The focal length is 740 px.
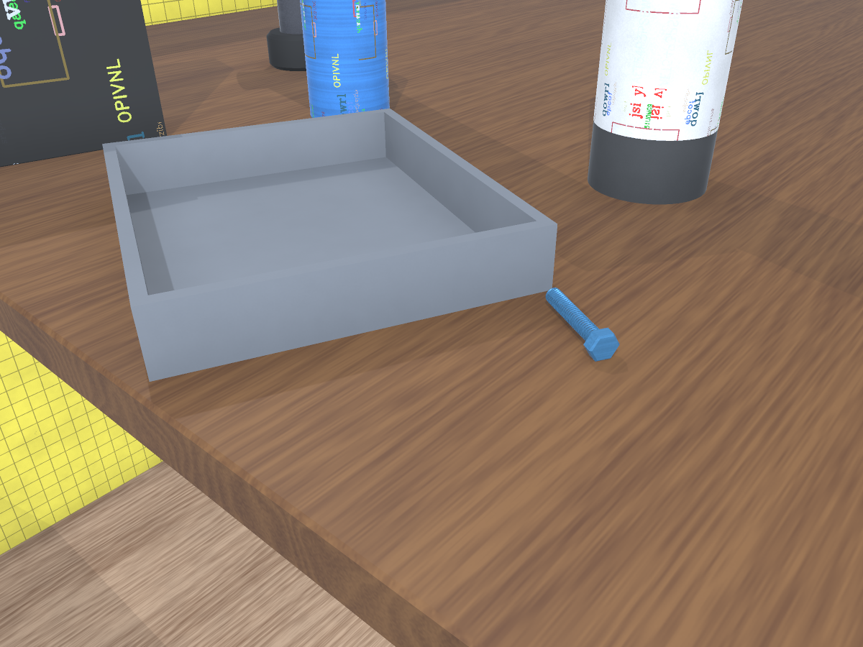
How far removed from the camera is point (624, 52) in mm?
426

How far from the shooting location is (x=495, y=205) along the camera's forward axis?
0.387m

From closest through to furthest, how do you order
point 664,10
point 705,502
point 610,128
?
1. point 705,502
2. point 664,10
3. point 610,128

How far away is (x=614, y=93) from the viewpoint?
0.441 metres

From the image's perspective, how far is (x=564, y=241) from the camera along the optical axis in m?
0.413

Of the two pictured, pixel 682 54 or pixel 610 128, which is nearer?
pixel 682 54

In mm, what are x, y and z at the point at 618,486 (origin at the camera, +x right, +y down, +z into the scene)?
(62, 54, 248)

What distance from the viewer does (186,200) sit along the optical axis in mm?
463

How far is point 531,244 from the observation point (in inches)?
13.67

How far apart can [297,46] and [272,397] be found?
570 mm

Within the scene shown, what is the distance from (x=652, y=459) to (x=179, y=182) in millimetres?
355

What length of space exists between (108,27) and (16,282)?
242 millimetres

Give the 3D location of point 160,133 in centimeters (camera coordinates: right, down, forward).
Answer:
(-21.1, -14.8, 57.7)

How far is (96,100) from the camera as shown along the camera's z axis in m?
0.543

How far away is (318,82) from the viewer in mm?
585

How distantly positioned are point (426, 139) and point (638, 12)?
0.140 m
